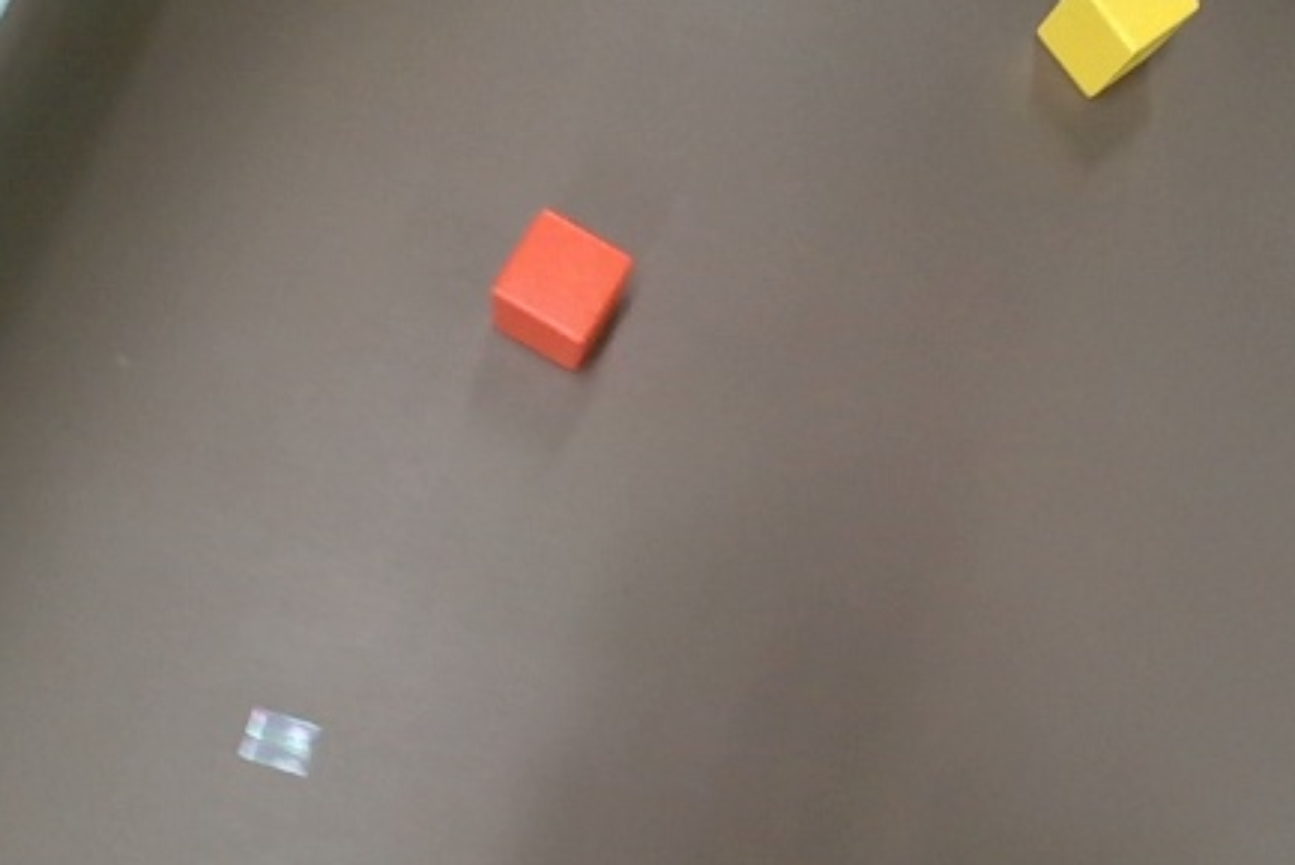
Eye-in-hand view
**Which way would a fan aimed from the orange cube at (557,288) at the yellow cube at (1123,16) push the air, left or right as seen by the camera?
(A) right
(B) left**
(A) right

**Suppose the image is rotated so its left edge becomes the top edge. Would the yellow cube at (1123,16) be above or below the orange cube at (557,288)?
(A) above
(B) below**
(B) below

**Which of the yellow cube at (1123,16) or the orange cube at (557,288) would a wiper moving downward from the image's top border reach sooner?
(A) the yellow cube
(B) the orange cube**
(A) the yellow cube

